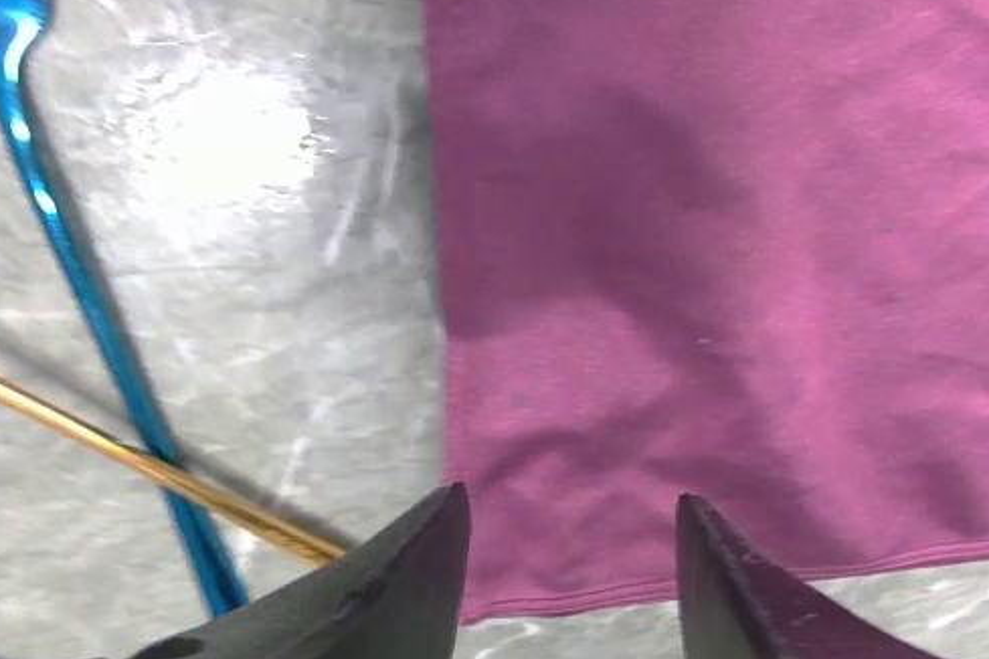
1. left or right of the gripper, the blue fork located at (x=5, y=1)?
left
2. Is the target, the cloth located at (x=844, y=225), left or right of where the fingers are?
right
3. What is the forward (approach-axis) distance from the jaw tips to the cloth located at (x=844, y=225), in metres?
0.074 m
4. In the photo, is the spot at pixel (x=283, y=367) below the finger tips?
no
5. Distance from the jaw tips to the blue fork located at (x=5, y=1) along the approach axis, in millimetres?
50 mm
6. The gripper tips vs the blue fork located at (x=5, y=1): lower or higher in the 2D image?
lower
